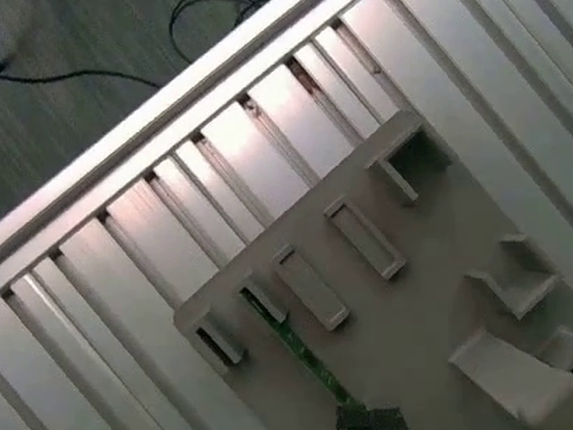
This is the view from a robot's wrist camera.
- measured depth of the grey fixture plate near [434, 297]: 13.9 inches
